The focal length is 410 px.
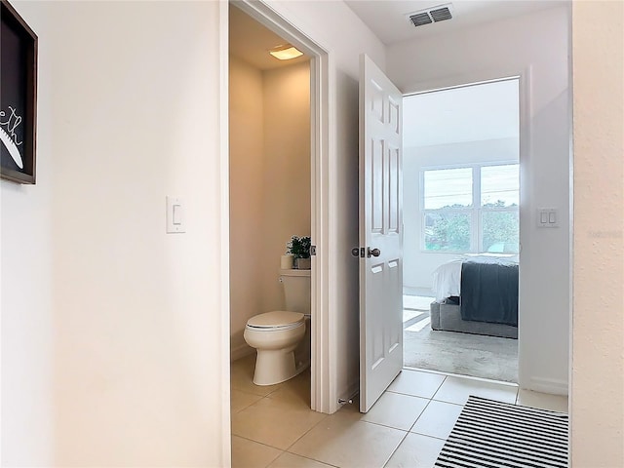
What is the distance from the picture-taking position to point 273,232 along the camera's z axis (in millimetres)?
3586

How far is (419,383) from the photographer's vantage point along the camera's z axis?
2.75 m

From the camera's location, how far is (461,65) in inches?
112

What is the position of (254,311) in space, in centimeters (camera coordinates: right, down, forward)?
(-49, 66, 352)

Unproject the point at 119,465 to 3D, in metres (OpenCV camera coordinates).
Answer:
(-0.55, 0.66, 1.18)

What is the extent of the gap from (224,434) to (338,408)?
3.20 feet

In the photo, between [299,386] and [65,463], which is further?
[299,386]

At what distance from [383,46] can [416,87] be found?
1.32ft

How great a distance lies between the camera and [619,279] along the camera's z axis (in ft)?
1.97

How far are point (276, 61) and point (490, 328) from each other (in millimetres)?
3145

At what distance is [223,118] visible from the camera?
1.55 metres

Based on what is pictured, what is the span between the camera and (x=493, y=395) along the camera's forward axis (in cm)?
255

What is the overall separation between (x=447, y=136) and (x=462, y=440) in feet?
16.9

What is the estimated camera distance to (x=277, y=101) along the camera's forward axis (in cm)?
354

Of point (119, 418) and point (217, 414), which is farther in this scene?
point (217, 414)

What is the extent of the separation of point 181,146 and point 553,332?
2493mm

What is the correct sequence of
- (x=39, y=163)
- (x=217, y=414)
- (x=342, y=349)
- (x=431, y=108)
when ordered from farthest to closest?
(x=431, y=108)
(x=342, y=349)
(x=217, y=414)
(x=39, y=163)

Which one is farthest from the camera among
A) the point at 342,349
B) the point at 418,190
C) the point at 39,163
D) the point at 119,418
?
the point at 418,190

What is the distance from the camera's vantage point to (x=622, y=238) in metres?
0.60

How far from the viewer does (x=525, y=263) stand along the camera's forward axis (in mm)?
2672

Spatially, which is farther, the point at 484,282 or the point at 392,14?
the point at 484,282

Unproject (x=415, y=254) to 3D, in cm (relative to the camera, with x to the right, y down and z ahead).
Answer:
(177, 36, 702)

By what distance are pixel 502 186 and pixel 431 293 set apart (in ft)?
6.62
